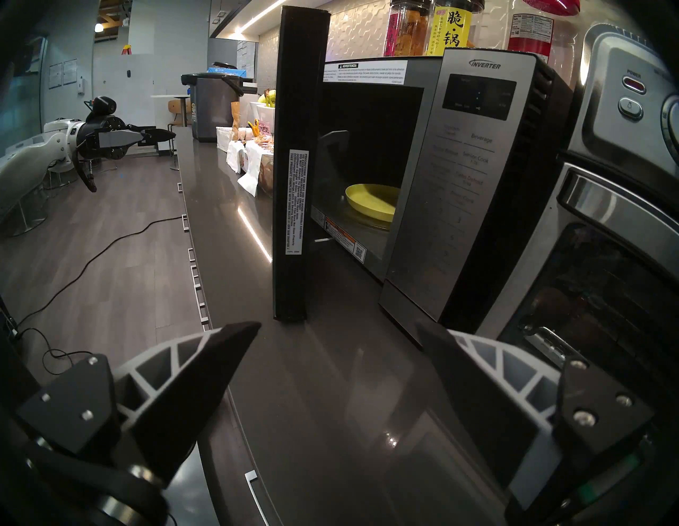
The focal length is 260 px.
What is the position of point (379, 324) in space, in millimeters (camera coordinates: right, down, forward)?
(57, 88, 332)

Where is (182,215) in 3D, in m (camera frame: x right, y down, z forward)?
(-1.481, -0.404, 2.369)

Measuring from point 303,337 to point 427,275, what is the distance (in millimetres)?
157

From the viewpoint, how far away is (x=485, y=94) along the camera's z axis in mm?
178

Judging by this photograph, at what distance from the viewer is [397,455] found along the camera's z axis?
20.0cm

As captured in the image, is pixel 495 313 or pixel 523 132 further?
pixel 495 313

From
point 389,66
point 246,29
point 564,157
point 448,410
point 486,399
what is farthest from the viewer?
point 246,29

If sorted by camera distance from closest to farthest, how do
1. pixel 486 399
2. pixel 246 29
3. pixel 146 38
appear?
pixel 486 399 < pixel 246 29 < pixel 146 38

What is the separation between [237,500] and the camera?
0.684 metres

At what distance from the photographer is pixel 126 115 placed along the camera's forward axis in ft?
12.134

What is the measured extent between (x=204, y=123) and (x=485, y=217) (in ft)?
4.618

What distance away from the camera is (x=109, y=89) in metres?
3.360

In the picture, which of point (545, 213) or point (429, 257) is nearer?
point (545, 213)

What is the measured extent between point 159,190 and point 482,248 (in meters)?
3.512

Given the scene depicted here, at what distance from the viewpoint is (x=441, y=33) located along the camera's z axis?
1.217ft

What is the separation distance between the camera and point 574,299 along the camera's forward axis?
16.1 cm

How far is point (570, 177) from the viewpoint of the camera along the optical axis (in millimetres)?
144

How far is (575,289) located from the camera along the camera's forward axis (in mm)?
158

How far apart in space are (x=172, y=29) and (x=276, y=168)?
553.9cm

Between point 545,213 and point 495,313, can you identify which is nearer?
point 545,213

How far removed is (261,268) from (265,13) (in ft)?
4.419

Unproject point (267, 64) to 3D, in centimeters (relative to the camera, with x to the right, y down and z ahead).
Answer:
(-44.9, -125.6, 153.8)

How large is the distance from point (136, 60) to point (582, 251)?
573.8cm
